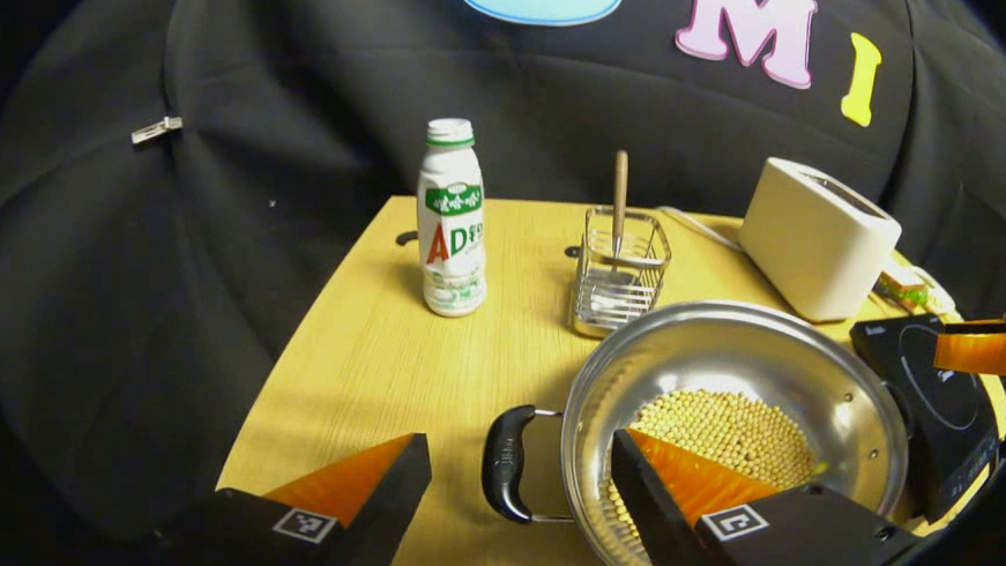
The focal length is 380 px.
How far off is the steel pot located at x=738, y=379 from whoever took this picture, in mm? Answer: Around 275 mm.
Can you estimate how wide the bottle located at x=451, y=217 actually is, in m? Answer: Around 0.053 m.
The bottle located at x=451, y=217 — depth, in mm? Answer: Around 287 mm.
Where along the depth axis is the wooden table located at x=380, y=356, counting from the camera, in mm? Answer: Around 295 mm.
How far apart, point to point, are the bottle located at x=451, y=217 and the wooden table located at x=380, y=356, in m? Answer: Around 0.145 m.
